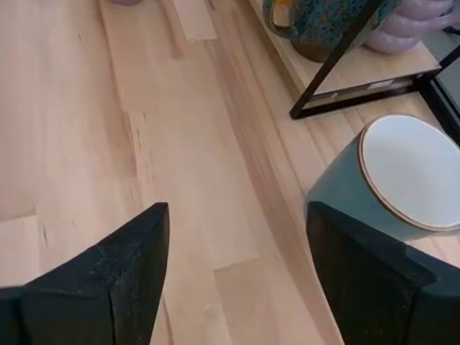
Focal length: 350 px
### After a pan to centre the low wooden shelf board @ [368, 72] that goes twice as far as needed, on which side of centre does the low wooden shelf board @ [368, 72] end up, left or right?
left

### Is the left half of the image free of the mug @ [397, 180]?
yes

